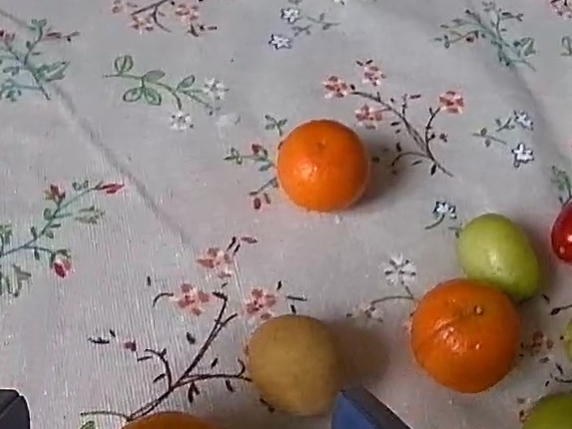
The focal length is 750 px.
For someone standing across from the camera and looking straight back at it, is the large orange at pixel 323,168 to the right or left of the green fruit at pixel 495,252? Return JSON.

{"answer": "right"}

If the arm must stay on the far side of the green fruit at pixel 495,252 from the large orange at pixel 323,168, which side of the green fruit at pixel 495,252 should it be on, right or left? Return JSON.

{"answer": "right"}

